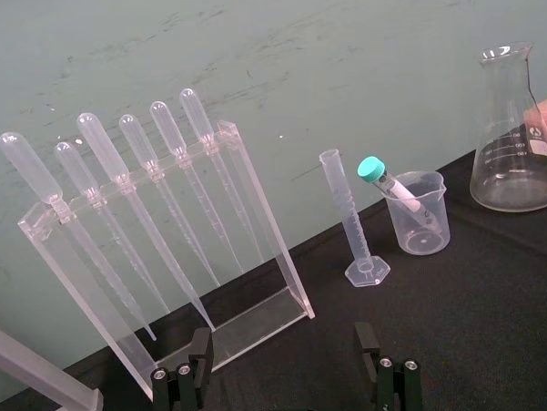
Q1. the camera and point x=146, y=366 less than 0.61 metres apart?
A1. yes

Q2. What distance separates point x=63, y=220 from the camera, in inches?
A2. 10.2 inches

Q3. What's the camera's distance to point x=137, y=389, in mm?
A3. 325 millimetres

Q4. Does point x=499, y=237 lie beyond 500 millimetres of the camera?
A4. no

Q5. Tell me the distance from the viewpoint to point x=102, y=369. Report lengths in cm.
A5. 36.5 centimetres

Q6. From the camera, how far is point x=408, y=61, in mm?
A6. 662 millimetres

